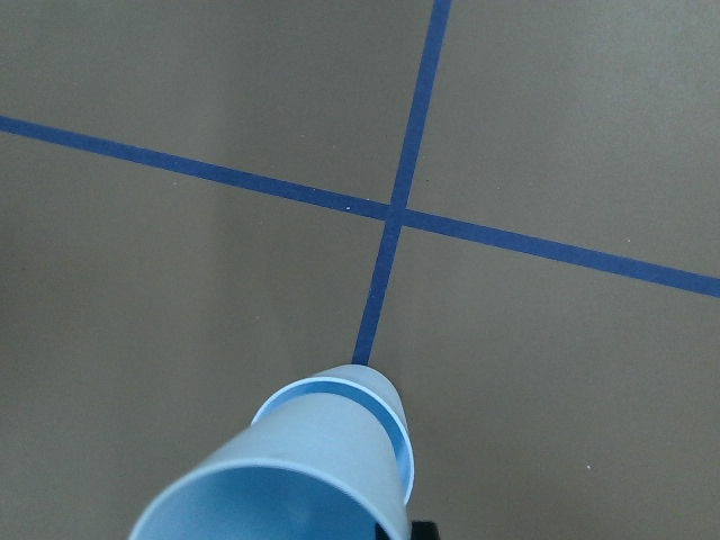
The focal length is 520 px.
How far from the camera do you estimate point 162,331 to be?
0.33 m

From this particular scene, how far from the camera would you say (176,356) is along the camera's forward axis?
0.33 meters

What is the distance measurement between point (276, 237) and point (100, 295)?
0.406 feet

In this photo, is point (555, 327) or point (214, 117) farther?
point (214, 117)

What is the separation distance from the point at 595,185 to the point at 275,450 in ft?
0.77

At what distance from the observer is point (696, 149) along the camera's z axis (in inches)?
11.04

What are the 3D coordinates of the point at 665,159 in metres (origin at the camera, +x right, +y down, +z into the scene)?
(0.167, -0.060, 0.283)

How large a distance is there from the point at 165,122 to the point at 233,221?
0.255 ft

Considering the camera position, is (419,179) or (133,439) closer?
(419,179)

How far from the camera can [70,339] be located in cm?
34.0

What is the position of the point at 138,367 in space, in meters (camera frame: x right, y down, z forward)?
(-0.142, 0.063, 0.332)

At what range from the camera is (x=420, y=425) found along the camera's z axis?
11.98 inches

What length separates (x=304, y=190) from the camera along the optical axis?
0.31 m

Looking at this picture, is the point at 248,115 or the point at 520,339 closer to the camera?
the point at 520,339

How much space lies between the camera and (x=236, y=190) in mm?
321

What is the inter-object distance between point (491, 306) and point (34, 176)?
307 millimetres

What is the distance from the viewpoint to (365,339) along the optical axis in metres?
0.31

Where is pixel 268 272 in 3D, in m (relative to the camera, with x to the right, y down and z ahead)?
(-0.056, 0.003, 0.318)

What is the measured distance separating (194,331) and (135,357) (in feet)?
0.14

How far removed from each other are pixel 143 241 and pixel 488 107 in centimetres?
22.8

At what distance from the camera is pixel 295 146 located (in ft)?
1.03
